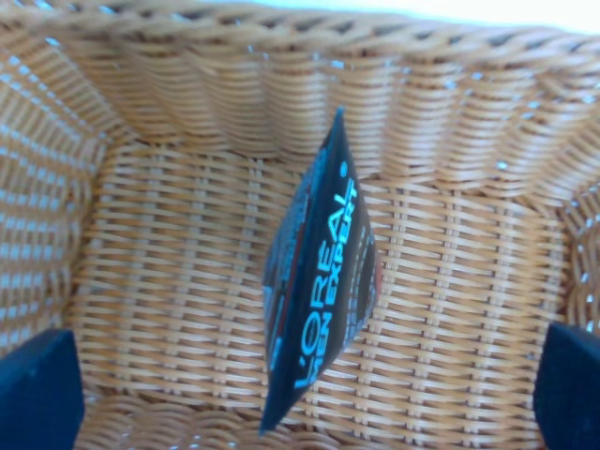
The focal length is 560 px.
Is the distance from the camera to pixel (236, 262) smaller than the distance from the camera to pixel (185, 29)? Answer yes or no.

No

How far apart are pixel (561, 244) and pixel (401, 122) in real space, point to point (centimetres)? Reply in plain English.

Just about 9 cm.

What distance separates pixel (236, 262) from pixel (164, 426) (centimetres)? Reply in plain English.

Around 8 cm.

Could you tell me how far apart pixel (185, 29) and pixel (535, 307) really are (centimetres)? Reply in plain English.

Around 18 cm.

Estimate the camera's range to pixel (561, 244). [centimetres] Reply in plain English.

About 25 cm.

